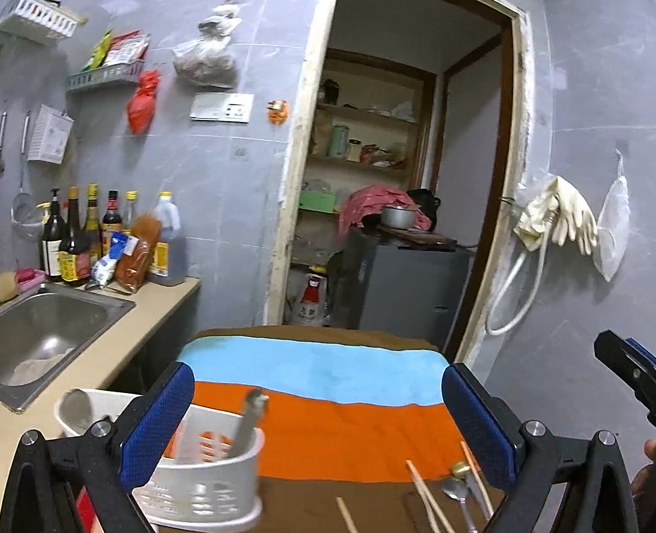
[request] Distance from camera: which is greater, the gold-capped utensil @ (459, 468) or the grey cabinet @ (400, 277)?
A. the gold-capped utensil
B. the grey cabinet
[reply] B
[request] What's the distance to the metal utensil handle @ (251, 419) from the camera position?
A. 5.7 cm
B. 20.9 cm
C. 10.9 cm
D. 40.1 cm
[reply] B
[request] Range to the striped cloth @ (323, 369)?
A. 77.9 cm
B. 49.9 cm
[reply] B
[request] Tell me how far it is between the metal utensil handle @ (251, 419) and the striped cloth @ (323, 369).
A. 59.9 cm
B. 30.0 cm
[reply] B
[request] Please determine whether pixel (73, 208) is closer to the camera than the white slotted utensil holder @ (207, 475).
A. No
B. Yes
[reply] A
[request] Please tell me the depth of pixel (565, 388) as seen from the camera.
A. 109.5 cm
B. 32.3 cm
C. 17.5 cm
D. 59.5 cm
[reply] D
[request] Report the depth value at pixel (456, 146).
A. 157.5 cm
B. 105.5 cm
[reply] A
